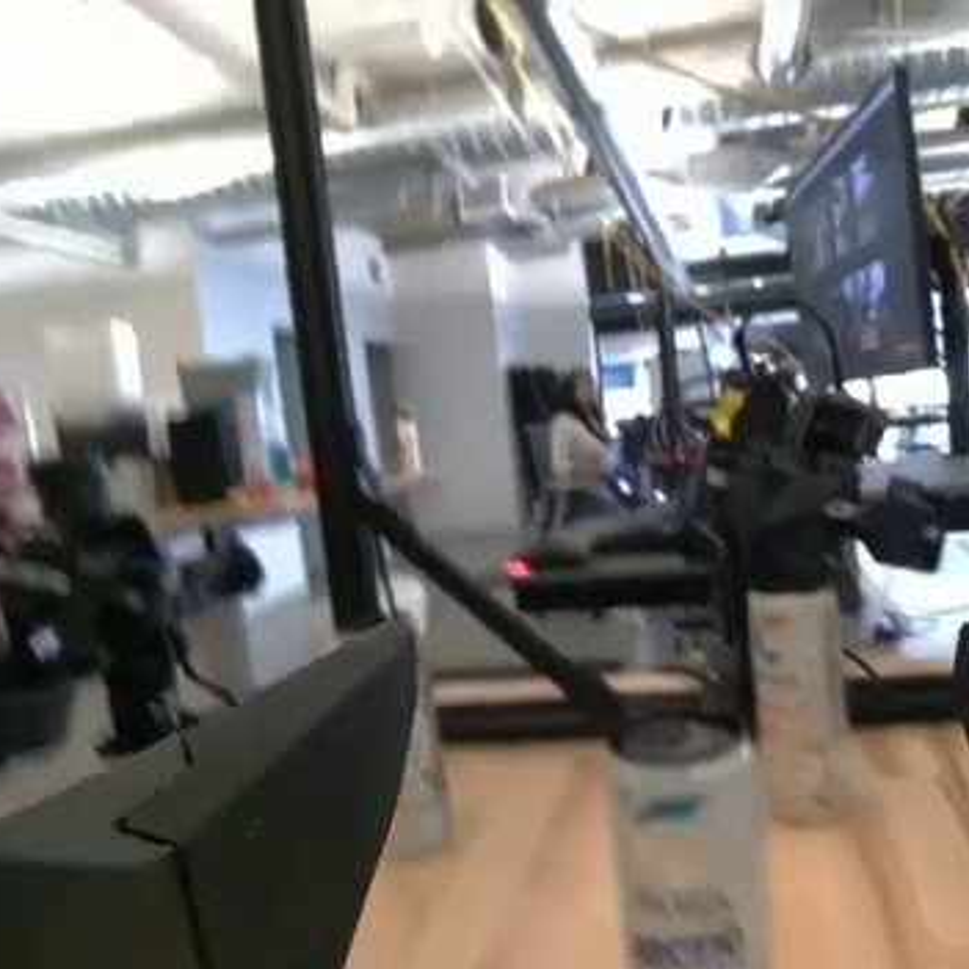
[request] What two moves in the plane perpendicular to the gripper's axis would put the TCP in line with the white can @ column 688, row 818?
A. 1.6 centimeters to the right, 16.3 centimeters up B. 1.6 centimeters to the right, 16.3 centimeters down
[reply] B.
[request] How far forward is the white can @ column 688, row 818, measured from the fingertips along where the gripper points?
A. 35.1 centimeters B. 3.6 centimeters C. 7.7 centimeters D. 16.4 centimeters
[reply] D.
